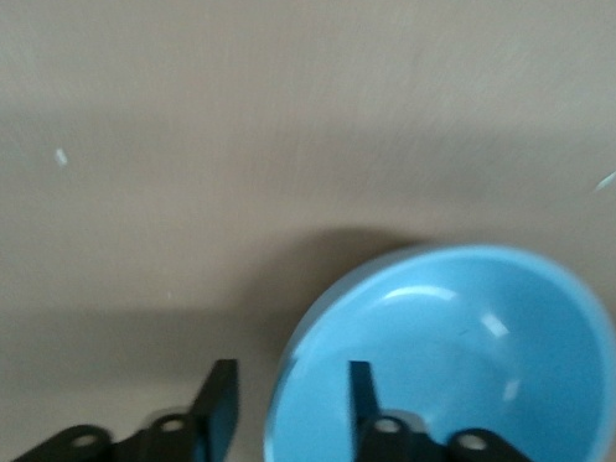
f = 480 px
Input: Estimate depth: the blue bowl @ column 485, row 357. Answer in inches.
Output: 8
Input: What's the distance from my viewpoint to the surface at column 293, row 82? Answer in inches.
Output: 7
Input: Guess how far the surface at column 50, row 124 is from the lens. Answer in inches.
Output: 7
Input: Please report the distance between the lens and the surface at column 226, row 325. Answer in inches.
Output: 8
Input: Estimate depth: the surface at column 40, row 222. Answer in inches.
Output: 7
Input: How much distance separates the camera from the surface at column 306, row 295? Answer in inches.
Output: 8
